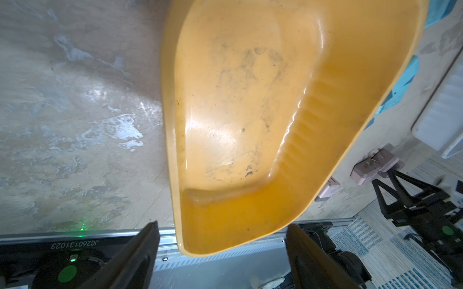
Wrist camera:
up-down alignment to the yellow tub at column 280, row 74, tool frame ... up: 0.07 meters
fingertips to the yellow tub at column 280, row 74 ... 0.14 meters
